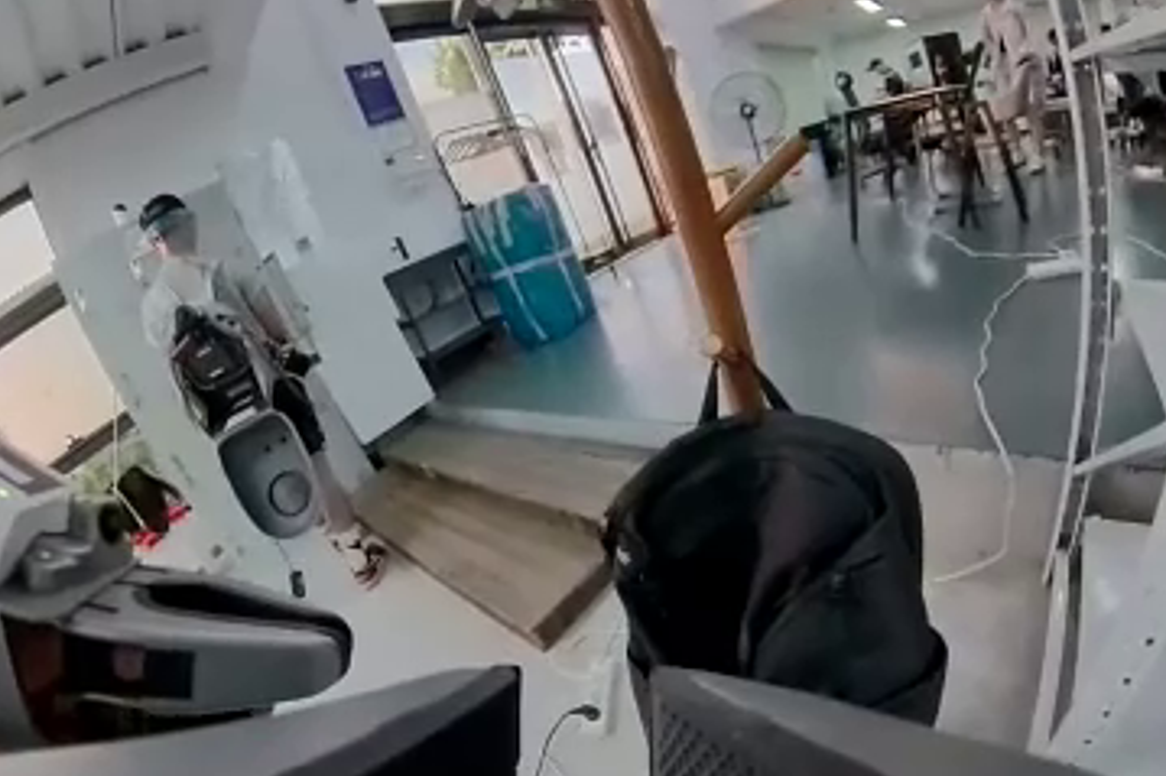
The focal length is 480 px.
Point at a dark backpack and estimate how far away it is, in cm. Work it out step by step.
Location: (768, 543)
Edges: (604, 542), (919, 554)
Span in pixels = √((919 - 604)² + (554 - 542)²) = 315 px
Real span ≈ 25.9 cm
Depth = focal length × real span / span in pixels = 480 × 25.9 / 315 = 39.5 cm
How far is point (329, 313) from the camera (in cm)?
246.1
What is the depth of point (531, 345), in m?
2.97
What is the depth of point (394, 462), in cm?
254.3
